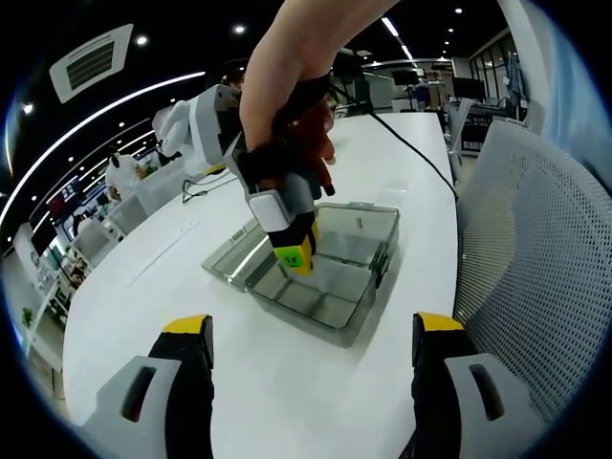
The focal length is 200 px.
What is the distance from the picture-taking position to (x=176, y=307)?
244 mm

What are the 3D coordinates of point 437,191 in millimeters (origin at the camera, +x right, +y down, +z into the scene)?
(233, -68, 316)

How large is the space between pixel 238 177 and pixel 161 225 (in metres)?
0.705

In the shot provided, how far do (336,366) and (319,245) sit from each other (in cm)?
16.9

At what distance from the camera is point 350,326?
13.3 cm

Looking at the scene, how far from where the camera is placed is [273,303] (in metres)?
0.166

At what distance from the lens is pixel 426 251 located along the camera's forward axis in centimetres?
21.9

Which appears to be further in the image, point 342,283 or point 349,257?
point 349,257

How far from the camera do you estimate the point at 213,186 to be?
2.544ft

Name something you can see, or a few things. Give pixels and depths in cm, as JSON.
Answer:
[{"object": "box", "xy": [331, 296], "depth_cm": 20.7}]

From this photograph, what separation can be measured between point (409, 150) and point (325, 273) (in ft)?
1.653

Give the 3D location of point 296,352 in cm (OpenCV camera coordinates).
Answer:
(-1.3, 11.5, 16.3)

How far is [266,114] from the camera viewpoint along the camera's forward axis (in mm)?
111

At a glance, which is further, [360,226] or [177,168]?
[177,168]

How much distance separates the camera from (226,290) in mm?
256

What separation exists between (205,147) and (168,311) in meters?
0.266

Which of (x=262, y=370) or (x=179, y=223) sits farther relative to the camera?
(x=179, y=223)

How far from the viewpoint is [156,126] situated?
146.84 inches
